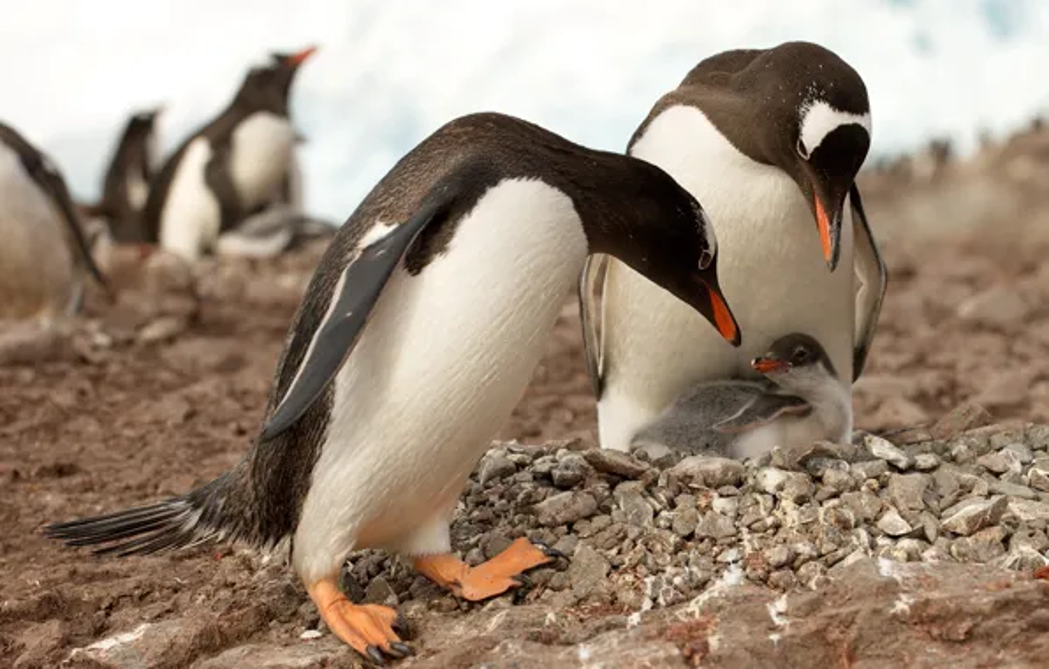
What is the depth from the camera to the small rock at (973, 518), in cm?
324.6
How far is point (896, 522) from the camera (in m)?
3.26
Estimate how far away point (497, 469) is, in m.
3.85
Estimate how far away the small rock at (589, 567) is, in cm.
325.0
